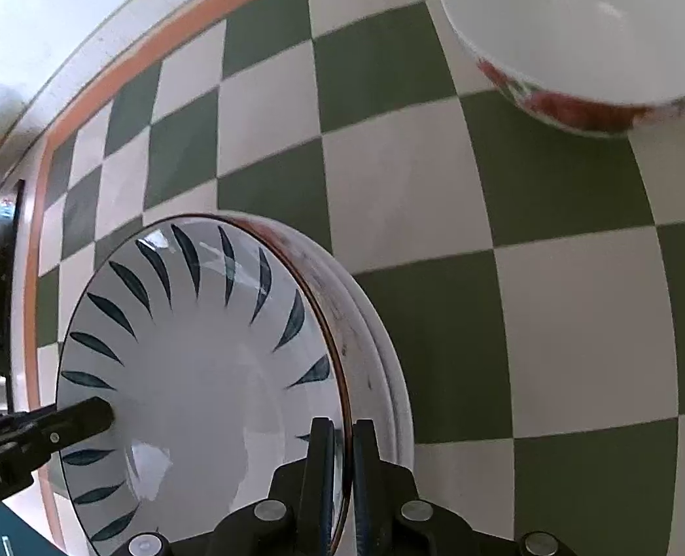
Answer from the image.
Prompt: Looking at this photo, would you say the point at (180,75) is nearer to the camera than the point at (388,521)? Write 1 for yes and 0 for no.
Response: 0

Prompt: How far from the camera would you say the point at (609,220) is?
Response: 5.5 inches

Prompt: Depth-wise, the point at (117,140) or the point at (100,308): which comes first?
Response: the point at (100,308)

